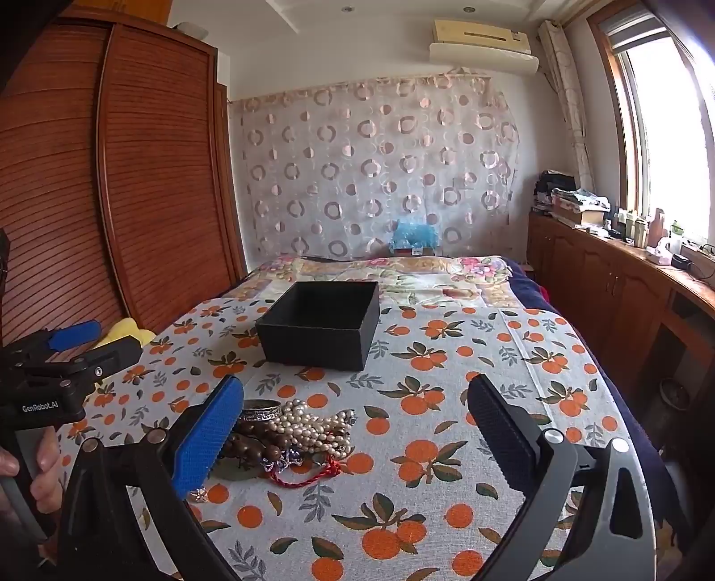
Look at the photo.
Guess how far pixel x=136, y=420 is from the lens. In cm, please. Just the number. 23.3
Checking: how far is pixel x=455, y=510 from my camera right now? In cm, please. Just the number. 15.0
Farther one, pixel x=490, y=104 or pixel x=213, y=173? pixel x=490, y=104
Of the two, pixel x=198, y=322 and pixel x=430, y=225, which is closest to the camera? pixel x=198, y=322
Not the pixel distance, the real one: how far is pixel x=198, y=322 from pixel x=430, y=225? In cm, please. Just the number. 197.8
I need the actual distance from pixel x=213, y=173 to pixel x=136, y=420, not the on-screen one. In cm, please. Just the number. 132.8
camera to pixel x=347, y=105 distance pls
In cm, please. Just the number. 176.2
Tell me the distance between pixel x=347, y=105 and pixel x=455, y=510. In cm, please. Just the number. 233.7
